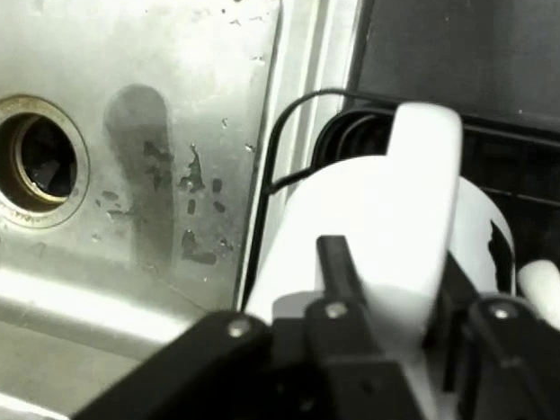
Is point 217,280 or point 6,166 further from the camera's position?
point 6,166

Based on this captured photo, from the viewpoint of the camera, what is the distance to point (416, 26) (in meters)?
0.34

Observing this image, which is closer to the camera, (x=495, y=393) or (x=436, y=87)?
(x=495, y=393)

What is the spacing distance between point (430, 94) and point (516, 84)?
1.64 inches

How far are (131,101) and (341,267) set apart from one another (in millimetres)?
411

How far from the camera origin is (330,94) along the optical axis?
346mm

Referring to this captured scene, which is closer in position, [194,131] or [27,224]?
[194,131]

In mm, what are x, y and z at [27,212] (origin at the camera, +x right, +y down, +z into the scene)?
(-222, 2, 573)

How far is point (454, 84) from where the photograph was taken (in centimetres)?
33.7

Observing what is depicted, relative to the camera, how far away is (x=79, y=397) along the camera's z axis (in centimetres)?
47.5

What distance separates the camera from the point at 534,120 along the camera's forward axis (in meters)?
0.33

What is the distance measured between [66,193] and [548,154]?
1.337 ft

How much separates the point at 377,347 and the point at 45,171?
513 mm

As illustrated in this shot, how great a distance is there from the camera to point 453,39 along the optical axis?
0.33m

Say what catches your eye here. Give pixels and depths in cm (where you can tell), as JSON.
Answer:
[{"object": "steel sink", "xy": [48, 21], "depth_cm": 52.4}, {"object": "mug", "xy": [350, 202]}]

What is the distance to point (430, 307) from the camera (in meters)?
0.15

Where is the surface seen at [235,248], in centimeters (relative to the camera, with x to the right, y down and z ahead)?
(-3.6, 3.1, 52.9)

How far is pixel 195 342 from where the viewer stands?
114 millimetres
